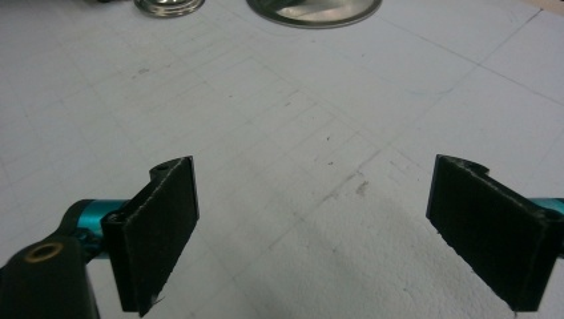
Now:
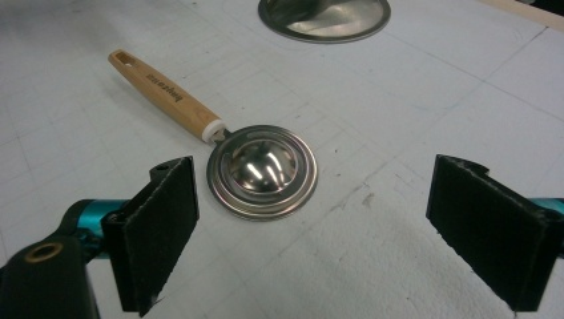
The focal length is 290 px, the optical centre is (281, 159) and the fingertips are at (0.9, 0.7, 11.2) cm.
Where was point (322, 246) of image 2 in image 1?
[315, 237]
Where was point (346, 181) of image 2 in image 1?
[339, 169]
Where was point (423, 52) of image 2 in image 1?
[416, 36]
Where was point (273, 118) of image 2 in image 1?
[262, 106]
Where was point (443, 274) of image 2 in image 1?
[441, 263]
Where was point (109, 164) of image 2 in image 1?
[89, 157]
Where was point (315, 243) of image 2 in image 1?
[308, 235]
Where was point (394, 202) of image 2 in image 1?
[389, 190]
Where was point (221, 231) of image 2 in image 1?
[209, 225]
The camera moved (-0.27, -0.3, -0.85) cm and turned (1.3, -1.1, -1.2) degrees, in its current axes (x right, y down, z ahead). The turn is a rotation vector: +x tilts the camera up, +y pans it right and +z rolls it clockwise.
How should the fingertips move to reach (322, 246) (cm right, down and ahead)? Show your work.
Same point in image 1: (315, 237)
Lens distortion: small
Corrected for the turn = (315, 237) rotated by (-1.3, 1.1, 1.2) degrees = (319, 245)
Disparity in x = 319 - 322 = -3 px, too small to triangulate
Estimated depth: about 16.2 cm
Right of the camera = (x - centre x) * depth / focal length = (322 - 281) * 16.2 / 290 = 2.3 cm
Down from the camera = (y - centre y) * depth / focal length = (246 - 159) * 16.2 / 290 = 4.9 cm
Offset = (right, down, depth) - fingertips = (2.3, 4.9, 16.2) - (0.9, 0.7, 11.2) = (1.4, 4.2, 5.0) cm
Between the fingers? no
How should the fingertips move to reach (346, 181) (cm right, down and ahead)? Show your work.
Same point in image 1: (339, 169)
Lens distortion: small
Corrected for the turn = (339, 169) rotated by (-1.3, 1.1, 1.2) degrees = (345, 177)
Disparity in y = 177 - 181 = -4 px, too small to triangulate
Estimated depth: about 18.7 cm
Right of the camera = (x - centre x) * depth / focal length = (346 - 281) * 18.7 / 290 = 4.2 cm
Down from the camera = (y - centre y) * depth / focal length = (181 - 159) * 18.7 / 290 = 1.4 cm
Offset = (right, down, depth) - fingertips = (4.2, 1.4, 18.7) - (0.9, 0.7, 11.2) = (3.3, 0.7, 7.5) cm
Between the fingers? no
